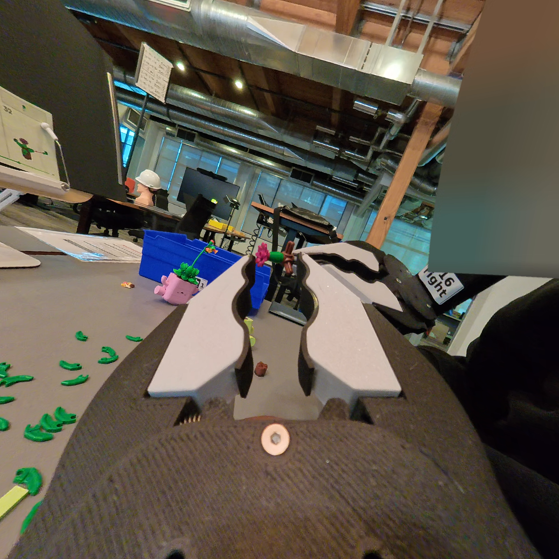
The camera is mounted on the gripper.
The camera sees the spot at pixel column 438, row 319 at a depth of 458 centimeters.
Measured from the camera, the spot at pixel column 77, row 43 is 41 centimeters away.
Measured from the camera, the spot at pixel column 148, row 302 sits behind the spot at pixel column 376, row 307 by 25 centimeters.
distance from the spot at pixel column 251, row 37 to the spot at pixel column 269, row 102 is roughly 217 centimeters
In the real scene, the spot at pixel column 438, row 319 and the spot at pixel column 254, row 523 are separated by 555 centimeters, point to point.
From the lens, the spot at pixel column 254, row 523 is about 4 centimeters away.
